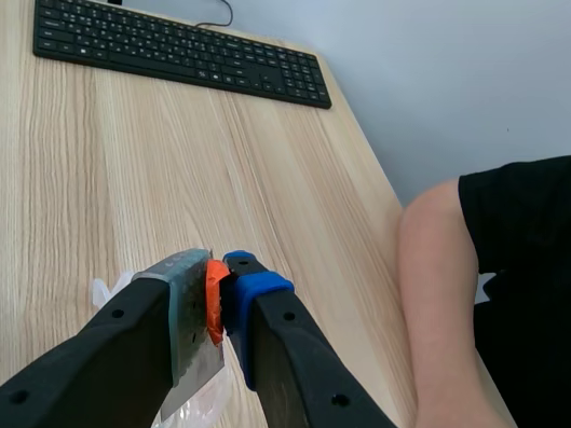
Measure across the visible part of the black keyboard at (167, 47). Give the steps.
Physical span ≈ 40.7 cm
Edges: (34, 23), (321, 75)
Span in pixels = √((321 − 34)² + (75 − 23)²) = 292 px
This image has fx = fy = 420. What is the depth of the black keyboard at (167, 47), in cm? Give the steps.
Depth = focal length × physical span / span in pixels = 420 × 40.7 / 292 = 58.5 cm
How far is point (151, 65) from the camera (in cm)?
53.9
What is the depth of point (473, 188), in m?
0.489
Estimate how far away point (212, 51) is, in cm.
59.5
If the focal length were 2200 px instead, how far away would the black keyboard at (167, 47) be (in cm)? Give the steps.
Depth = focal length × physical span / span in pixels = 2200 × 40.7 / 292 = 306.6 cm
